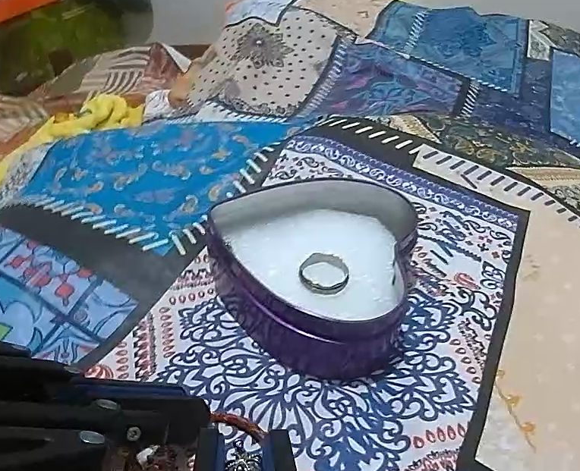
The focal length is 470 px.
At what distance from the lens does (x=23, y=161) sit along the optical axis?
42.1 cm

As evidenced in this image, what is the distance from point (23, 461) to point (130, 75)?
113.5 centimetres

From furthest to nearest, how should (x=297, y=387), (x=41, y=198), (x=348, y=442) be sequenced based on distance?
(x=41, y=198)
(x=297, y=387)
(x=348, y=442)

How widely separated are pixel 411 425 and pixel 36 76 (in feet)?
5.712

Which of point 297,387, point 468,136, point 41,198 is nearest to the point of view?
point 297,387

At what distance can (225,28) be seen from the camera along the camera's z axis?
744 millimetres

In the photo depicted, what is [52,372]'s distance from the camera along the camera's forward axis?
142 mm

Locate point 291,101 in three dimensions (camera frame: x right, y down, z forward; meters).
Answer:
(0.006, -0.183, 0.618)

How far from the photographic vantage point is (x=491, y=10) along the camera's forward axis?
1.258 metres

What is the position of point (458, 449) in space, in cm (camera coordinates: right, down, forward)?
(6.3, 7.4, 14.9)

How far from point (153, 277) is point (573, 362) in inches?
8.80

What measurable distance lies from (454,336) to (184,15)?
1789mm

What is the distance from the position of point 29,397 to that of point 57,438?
0.176 feet

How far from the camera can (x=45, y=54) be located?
4.572ft

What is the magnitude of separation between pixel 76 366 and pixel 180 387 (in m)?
0.062

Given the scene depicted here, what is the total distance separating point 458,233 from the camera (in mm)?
271

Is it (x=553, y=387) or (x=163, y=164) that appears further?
(x=163, y=164)

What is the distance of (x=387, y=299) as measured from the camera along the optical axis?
0.632 ft

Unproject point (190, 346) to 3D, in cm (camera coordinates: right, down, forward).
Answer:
(-4.4, 4.9, 20.1)

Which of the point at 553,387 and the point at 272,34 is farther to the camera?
the point at 272,34

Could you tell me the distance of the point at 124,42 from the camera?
1782mm

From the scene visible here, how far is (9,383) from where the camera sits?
13.1 centimetres

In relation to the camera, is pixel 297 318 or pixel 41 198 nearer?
pixel 297 318
